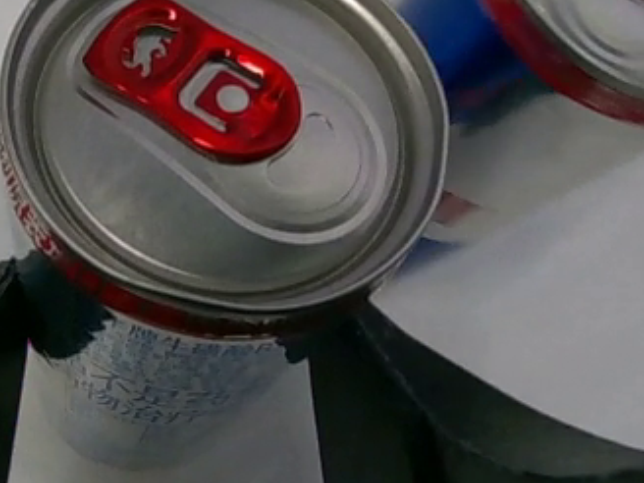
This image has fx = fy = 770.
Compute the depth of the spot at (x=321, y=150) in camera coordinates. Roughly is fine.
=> Maybe 0.09 meters.
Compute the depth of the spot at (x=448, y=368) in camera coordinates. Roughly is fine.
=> Maybe 0.10 meters.
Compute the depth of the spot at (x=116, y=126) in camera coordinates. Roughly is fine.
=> Maybe 0.08 meters.
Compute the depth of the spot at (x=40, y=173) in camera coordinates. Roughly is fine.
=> Maybe 0.08 meters.
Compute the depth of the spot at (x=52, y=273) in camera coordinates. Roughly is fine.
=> Maybe 0.08 meters.
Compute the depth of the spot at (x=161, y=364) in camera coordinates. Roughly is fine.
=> Maybe 0.09 meters.
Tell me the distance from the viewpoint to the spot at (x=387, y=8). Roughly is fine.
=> Close to 0.09 meters.
